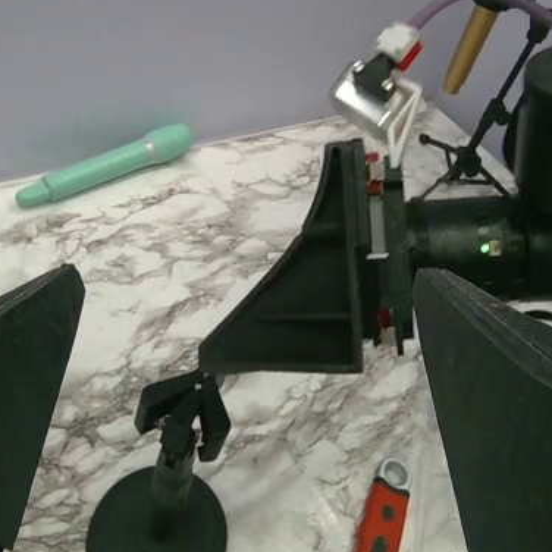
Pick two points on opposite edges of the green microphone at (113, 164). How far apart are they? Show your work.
Real span ~ 23.5 cm
Opposite edges: (17, 203), (191, 133)
Span in pixels = sqrt((191 - 17)**2 + (203 - 133)**2) = 188 px
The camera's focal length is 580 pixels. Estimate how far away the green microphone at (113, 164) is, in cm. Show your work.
Distance = focal length * real span / span in pixels = 580 * 23.5 / 188 = 72.5 cm
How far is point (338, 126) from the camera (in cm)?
93.1
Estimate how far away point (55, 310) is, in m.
0.132
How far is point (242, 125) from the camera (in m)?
0.856
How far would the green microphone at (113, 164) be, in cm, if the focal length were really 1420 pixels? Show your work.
Distance = focal length * real span / span in pixels = 1420 * 23.5 / 188 = 177.5 cm
